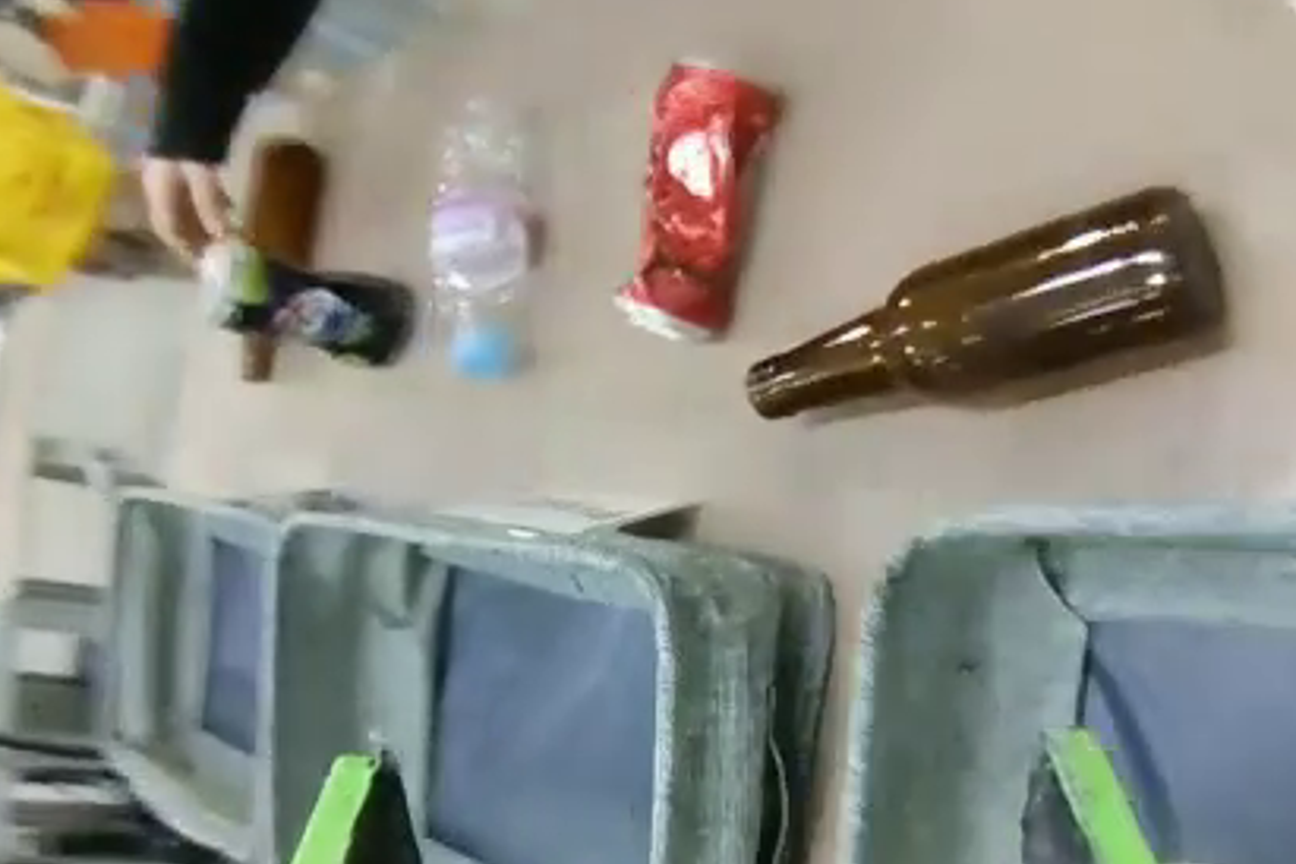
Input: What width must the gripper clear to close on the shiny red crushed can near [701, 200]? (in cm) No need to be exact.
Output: About 5 cm across.
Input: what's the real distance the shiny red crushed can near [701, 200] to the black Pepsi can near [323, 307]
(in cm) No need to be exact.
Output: About 30 cm apart.
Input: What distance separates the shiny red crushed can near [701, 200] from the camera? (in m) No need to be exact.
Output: It's about 0.51 m away.
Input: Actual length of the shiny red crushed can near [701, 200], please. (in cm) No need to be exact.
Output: Roughly 13 cm.
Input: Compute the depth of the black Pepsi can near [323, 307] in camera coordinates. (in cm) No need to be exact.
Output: Roughly 69 cm.
